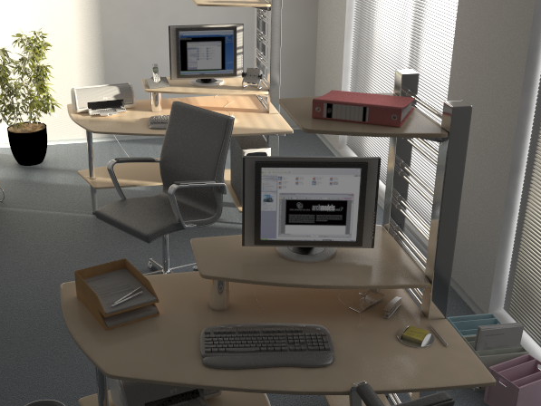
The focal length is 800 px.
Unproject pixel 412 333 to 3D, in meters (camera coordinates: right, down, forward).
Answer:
(0.52, 0.48, 2.98)

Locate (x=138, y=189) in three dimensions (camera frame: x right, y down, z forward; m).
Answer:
(-1.04, -0.10, 6.24)

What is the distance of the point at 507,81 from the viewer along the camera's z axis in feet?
13.7

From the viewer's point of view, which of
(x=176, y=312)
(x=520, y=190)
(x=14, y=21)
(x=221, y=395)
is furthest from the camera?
(x=14, y=21)

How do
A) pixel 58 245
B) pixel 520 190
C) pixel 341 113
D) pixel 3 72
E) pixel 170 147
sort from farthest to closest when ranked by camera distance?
pixel 3 72 → pixel 58 245 → pixel 170 147 → pixel 520 190 → pixel 341 113

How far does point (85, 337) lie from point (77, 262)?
222cm

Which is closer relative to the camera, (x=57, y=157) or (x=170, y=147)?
(x=170, y=147)

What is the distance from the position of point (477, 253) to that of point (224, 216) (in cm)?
191

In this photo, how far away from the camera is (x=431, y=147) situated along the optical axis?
3.05 meters

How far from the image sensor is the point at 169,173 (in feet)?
15.6

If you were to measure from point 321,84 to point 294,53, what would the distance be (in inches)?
15.0

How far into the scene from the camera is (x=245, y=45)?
732cm

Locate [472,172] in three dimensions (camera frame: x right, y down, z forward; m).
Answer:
(1.12, -0.17, 4.59)

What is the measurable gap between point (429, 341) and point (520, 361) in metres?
1.11

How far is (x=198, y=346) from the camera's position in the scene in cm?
289

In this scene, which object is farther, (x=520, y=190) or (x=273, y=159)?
(x=520, y=190)

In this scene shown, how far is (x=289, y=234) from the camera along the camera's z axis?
125 inches

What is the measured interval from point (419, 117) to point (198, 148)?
6.03 ft

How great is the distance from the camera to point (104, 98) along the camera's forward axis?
5.62 meters

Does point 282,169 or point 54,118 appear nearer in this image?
point 282,169

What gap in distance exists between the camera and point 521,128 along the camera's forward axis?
4.11 metres

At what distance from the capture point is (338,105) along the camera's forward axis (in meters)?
2.92

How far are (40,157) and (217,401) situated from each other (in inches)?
157
